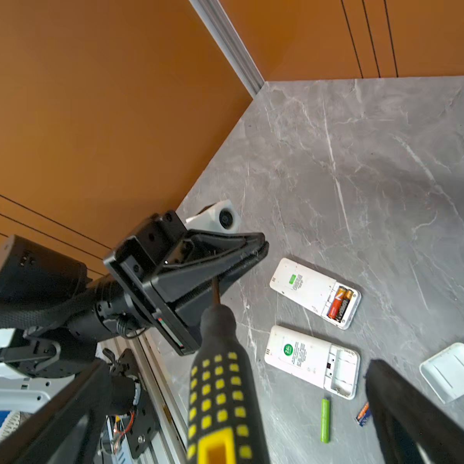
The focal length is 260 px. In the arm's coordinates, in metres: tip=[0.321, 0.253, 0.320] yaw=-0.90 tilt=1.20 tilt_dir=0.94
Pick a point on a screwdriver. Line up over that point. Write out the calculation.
Screwdriver: pixel (226, 427)
Going straight down, the gripper lands at: (233, 373)
Error right in the image ≈ 0.015 m (measured in the arm's xy plane; from this camera angle, the point appears left of the landing spot)
Error up in the image ≈ -0.015 m
Image right, in the arm's axes = (cos(yaw), sin(yaw)) = (cos(-0.90), sin(-0.90)) = (0.622, -0.783)
Image up, in the arm's axes = (-sin(yaw), cos(yaw)) = (0.783, 0.622)
Move = error right × image right + error up × image up = 0.015 × (0.622, -0.783) + (-0.015) × (0.783, 0.622) = (-0.002, -0.021) m
New position = tip + move = (0.321, 0.253) + (-0.002, -0.021) = (0.319, 0.232) m
Length of the move = √((-0.002)² + (-0.021)²) = 0.021 m
Lined up already (within 0.02 m)? 0.021 ≥ 0.02, so no
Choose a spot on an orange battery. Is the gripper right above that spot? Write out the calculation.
Orange battery: pixel (342, 290)
Going straight down, the gripper lands at: (233, 373)
Error right in the image ≈ -0.011 m (measured in the arm's xy plane; from this camera angle, the point appears right of the landing spot)
Error up in the image ≈ 0.135 m
Image right, in the arm's axes = (cos(yaw), sin(yaw)) = (cos(-0.90), sin(-0.90)) = (0.622, -0.783)
Image up, in the arm's axes = (-sin(yaw), cos(yaw)) = (0.783, 0.622)
Move = error right × image right + error up × image up = -0.011 × (0.622, -0.783) + 0.135 × (0.783, 0.622) = (0.099, 0.093) m
New position = tip + move = (0.321, 0.253) + (0.099, 0.093) = (0.420, 0.346) m
Length of the move = √(0.099² + 0.093²) = 0.136 m
Lined up (within 0.02 m)? 0.136 ≥ 0.02, so no
